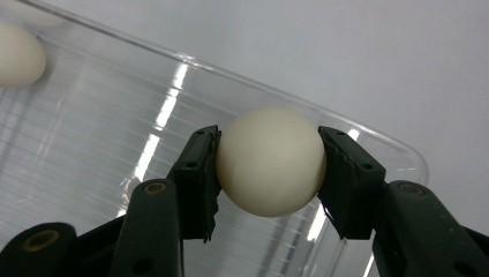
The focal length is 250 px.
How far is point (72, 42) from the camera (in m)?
0.179
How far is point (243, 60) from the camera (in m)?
0.176
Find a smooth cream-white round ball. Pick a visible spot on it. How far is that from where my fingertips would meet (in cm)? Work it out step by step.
Where the fingertips would meet: at (265, 155), depth ~ 11.4 cm
Smooth cream-white round ball: at (22, 55), depth ~ 15.2 cm
Forward = object depth - fingertip depth = 15.2 - 11.4 = 3.8 cm
Right of the fingertips ~ -14.5 cm
Down from the fingertips ~ -5.8 cm
Total distance = sqrt(forward**2 + right**2 + down**2) = sqrt(3.8**2 + (-14.5)**2 + (-5.8)**2) = 16.1 cm
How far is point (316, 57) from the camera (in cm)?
17.5
